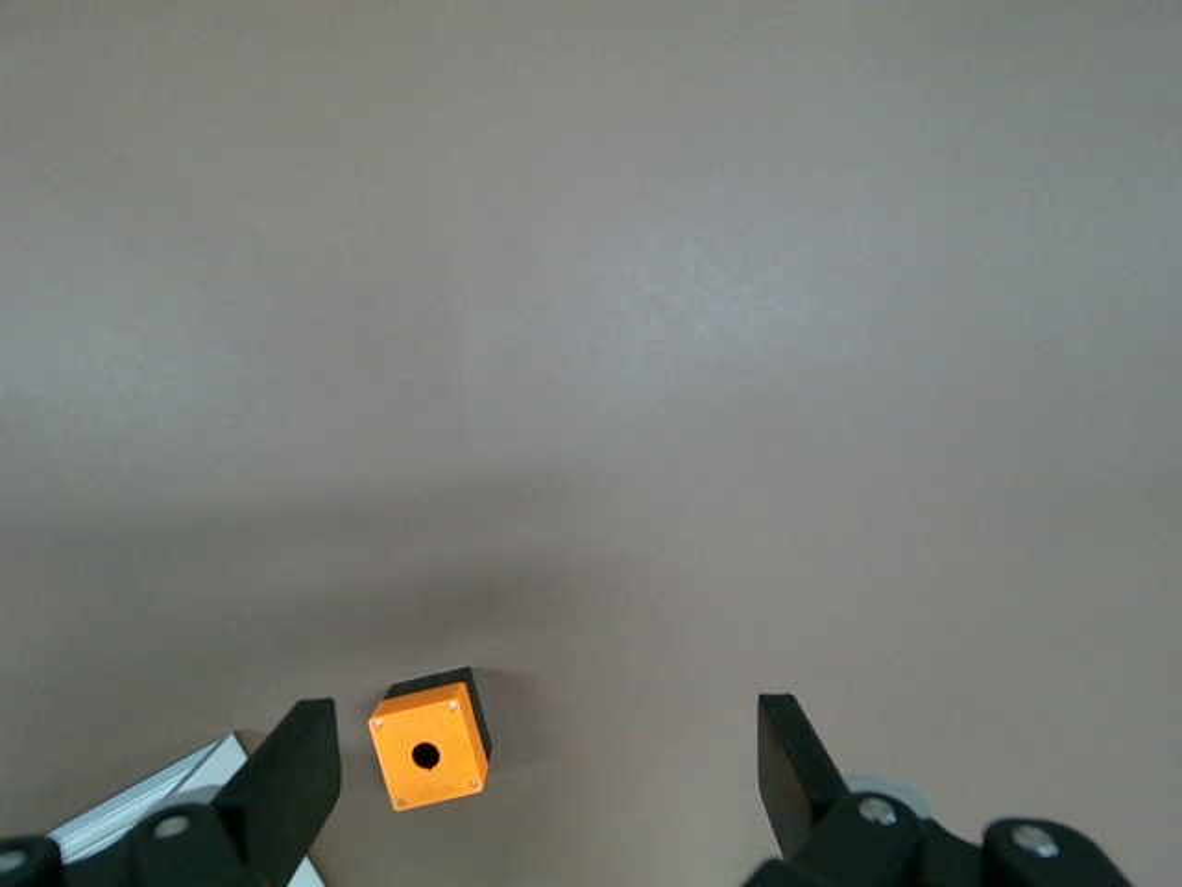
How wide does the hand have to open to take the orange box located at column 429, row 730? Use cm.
approximately 8.7 centimeters

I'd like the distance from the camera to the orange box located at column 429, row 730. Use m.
approximately 0.546 meters

